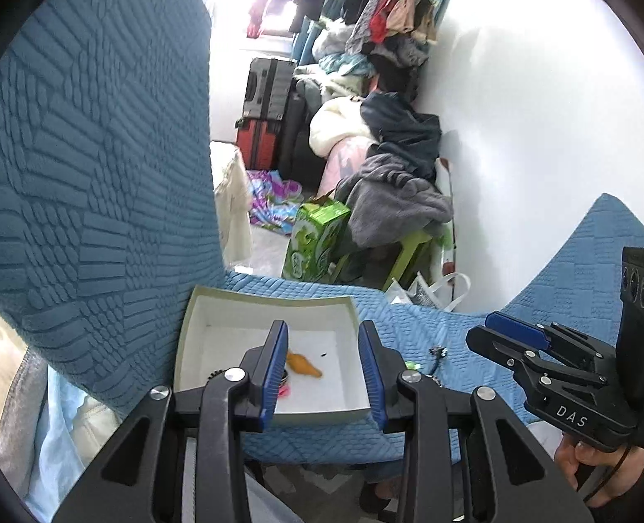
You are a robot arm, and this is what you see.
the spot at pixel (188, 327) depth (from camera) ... 30.6 cm.
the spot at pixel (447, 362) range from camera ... 46.5 cm.
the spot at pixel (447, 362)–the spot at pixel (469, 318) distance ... 18.6 cm.
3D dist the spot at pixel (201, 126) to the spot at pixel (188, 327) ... 27.1 cm.
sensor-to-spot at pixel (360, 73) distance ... 112.0 cm.
